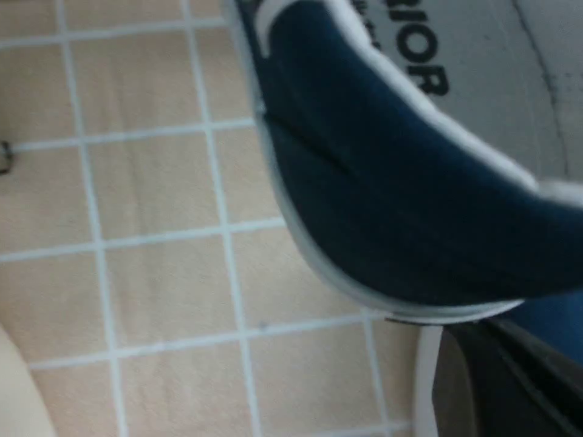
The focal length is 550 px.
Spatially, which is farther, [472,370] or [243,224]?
[243,224]

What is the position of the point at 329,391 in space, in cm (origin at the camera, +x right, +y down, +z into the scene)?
(1.4, 6.5, 20.7)

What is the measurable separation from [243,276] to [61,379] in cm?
7.5

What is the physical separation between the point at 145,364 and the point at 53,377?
0.108 ft

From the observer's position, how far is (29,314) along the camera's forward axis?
197mm

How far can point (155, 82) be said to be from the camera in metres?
0.214

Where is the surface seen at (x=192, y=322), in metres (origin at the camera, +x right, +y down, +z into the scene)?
(-0.037, 0.039, 0.204)

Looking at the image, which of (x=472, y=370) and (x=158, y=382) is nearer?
(x=472, y=370)

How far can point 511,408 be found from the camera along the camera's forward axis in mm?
88

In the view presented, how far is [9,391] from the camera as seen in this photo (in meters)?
0.176

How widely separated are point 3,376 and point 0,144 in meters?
0.081

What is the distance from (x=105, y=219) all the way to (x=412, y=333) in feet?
0.410

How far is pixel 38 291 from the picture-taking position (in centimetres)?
19.9

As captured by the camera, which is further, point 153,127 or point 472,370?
point 153,127

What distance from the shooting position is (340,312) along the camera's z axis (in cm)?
21.1

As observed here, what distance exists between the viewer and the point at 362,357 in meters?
0.210

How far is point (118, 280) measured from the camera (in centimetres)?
20.3

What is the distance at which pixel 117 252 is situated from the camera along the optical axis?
0.670 ft

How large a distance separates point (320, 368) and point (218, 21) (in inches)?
5.59

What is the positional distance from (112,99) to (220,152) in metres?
0.046

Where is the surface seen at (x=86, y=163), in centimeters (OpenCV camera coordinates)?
(-7.8, -2.1, 20.7)
